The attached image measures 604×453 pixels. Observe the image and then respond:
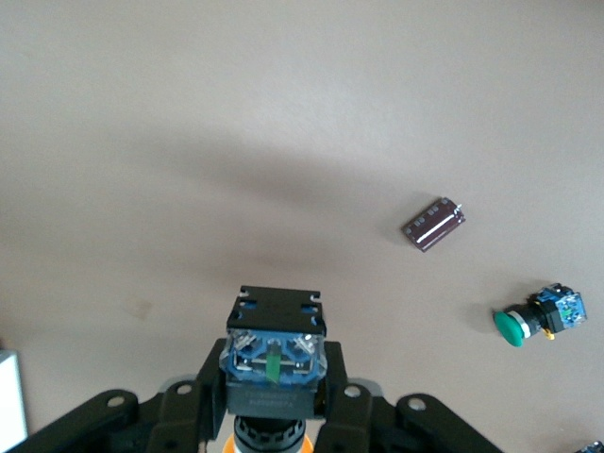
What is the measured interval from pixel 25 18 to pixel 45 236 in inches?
7.88

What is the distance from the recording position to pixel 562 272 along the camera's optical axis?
381 millimetres

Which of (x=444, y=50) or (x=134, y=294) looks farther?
(x=134, y=294)

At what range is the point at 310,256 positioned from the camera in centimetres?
37.5

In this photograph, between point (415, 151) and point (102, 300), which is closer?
point (415, 151)

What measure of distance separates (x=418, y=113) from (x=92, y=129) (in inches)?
12.14

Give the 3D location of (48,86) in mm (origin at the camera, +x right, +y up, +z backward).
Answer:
(-236, 131, -334)

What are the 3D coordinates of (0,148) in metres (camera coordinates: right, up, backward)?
(-0.291, 0.076, -0.347)

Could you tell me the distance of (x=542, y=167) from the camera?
13.96 inches

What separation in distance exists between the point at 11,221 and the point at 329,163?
0.324 m

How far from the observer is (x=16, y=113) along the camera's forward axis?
33.9cm

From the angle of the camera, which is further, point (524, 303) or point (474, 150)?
point (524, 303)

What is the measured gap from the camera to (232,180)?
356 millimetres

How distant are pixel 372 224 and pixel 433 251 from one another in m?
0.071

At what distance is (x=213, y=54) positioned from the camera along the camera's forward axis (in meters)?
0.329

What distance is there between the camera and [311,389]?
0.422 ft

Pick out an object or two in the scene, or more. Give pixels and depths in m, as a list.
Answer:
- yellow button (275,354): 0.128 m
- green-capped button (539,315): 0.368 m
- brown cylinder (433,224): 0.343 m

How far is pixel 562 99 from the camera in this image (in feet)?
1.114
